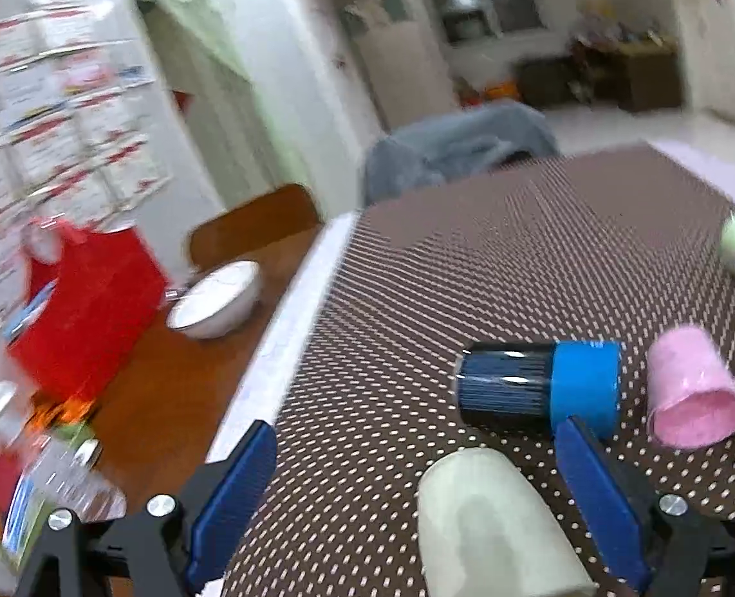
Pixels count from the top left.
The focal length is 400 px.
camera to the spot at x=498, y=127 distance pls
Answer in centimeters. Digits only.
86.1

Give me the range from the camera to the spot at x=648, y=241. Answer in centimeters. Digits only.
36.7

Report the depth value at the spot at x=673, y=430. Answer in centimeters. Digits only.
18.4

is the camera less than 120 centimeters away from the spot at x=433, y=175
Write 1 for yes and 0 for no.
1

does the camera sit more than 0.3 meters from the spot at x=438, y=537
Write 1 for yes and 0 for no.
0

